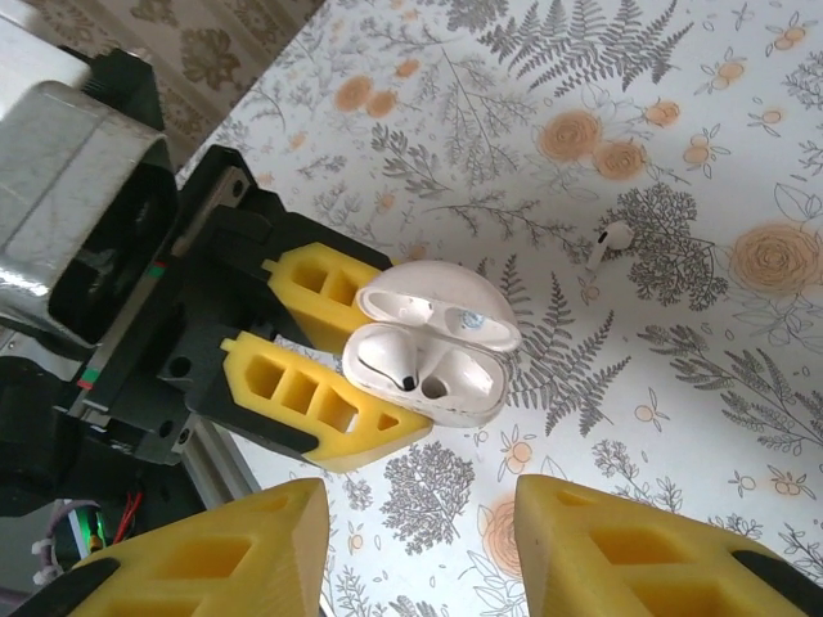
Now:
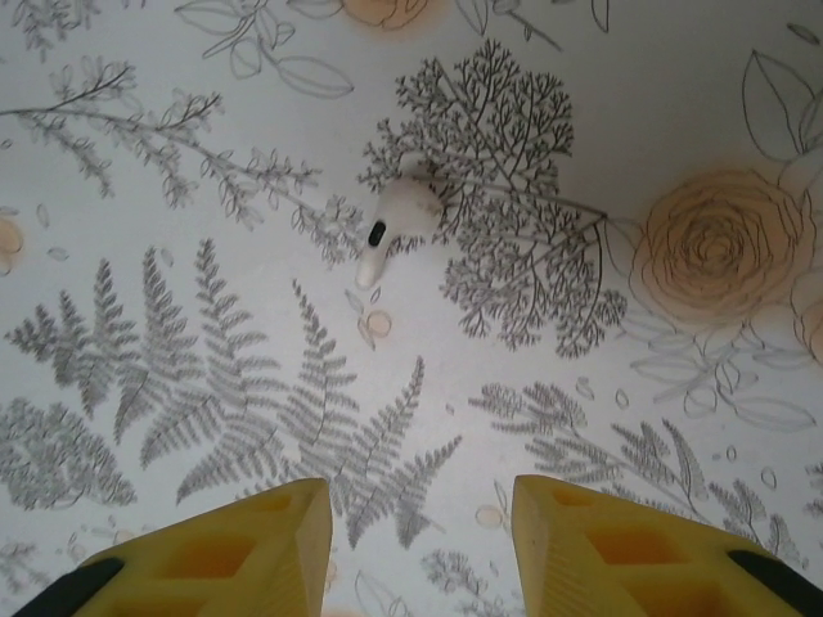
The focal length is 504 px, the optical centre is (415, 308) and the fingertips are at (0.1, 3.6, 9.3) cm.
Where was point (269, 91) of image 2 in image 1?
[561, 199]
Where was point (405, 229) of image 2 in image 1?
[614, 243]
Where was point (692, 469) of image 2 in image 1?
[781, 382]
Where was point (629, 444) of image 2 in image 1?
[736, 363]
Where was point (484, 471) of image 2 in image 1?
[643, 379]
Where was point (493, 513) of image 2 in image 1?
[646, 410]
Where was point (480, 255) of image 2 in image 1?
[649, 261]
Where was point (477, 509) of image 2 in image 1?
[636, 407]
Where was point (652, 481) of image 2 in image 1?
[755, 389]
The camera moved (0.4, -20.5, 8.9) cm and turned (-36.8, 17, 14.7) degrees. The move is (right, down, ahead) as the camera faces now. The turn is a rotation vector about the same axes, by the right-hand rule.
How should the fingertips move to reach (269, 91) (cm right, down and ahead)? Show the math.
Match in image 1: (561, 199)
Lens distortion: small
Without the rotation = (561, 199) rotated by (36.8, -17, -14.7) degrees = (334, -288)
Disparity in y = -288 - 91 = -379 px
Pixels from centre = -288 - 308 = -596 px
Depth = (focal length × move down - pixels from centre × move ahead) / disparity = (504 × (-20.5) - (-596) × 8.9) / (-379) = (-10332 - (-5304.4)) / (-379) = -5027.6 / (-379) = 13.3 cm
Right of the camera = (x - centre x) × depth / focal length = (269 - 415) × 13.3 / 504 = -3.9 cm
Down from the camera = (y - centre y) × depth / focal length = (91 - 308) × 13.3 / 504 = -5.7 cm
From the fingertips = (right, down, depth) - fingertips = (-3.9, -5.7, 13.3) - (0.1, 3.6, 9.3) = (-4.0, -9.3, 4.0) cm
If I closed now, would that point be between the fingertips? no
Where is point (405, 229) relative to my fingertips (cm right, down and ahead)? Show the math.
Match in image 1: (614, 243)
Lens distortion: small
Without the rotation = (614, 243) rotated by (36.8, -17, -14.7) degrees = (415, -208)
Disparity in y = -208 - 229 = -437 px
Pixels from centre = -208 - 308 = -516 px
Depth = (focal length × move down - pixels from centre × move ahead) / disparity = (504 × (-20.5) - (-516) × 8.9) / (-437) = (-10332 - (-4592.4)) / (-437) = -5739.6 / (-437) = 13.1 cm
Right of the camera = (x - centre x) × depth / focal length = (405 - 415) × 13.1 / 504 = -0.3 cm
Down from the camera = (y - centre y) × depth / focal length = (229 - 308) × 13.1 / 504 = -2.1 cm
From the fingertips = (right, down, depth) - fingertips = (-0.3, -2.1, 13.1) - (0.1, 3.6, 9.3) = (-0.4, -5.7, 3.8) cm
If I closed now, would that point be between the fingertips? no
